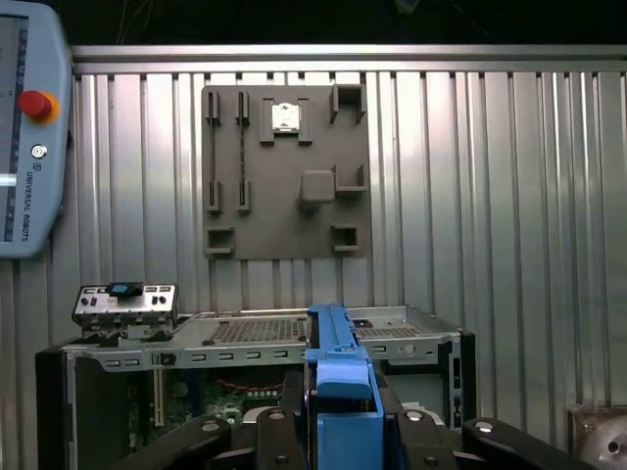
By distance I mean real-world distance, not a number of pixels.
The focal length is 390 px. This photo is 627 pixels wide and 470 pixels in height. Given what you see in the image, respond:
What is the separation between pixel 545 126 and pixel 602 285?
0.748 feet

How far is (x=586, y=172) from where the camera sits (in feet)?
1.704

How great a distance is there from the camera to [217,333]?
364 millimetres

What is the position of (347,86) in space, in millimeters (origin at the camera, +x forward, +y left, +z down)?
(455, -40, -181)

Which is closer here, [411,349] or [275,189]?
[411,349]

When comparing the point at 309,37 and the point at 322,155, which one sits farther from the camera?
the point at 309,37

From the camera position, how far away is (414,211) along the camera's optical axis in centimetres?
50.4

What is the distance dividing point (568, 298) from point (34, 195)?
679mm

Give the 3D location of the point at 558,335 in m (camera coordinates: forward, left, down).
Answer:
(0.513, -0.328, 0.128)

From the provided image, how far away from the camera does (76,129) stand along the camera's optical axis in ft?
1.572

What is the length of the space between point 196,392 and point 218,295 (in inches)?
4.65

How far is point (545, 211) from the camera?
0.515 metres

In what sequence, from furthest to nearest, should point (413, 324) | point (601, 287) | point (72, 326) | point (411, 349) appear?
point (601, 287) > point (72, 326) > point (413, 324) > point (411, 349)

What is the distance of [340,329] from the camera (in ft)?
0.621

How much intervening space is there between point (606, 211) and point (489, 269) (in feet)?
0.604

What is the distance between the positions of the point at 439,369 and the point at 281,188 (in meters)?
0.276

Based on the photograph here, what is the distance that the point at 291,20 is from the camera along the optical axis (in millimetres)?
1326

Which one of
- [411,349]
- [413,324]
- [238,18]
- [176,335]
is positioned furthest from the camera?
[238,18]

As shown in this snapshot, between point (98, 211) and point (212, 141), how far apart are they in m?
0.169

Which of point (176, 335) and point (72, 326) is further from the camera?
point (72, 326)

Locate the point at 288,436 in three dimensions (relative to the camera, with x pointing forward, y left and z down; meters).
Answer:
(0.098, 0.006, 0.050)

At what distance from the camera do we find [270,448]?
0.092m

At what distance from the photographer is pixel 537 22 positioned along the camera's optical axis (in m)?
1.380
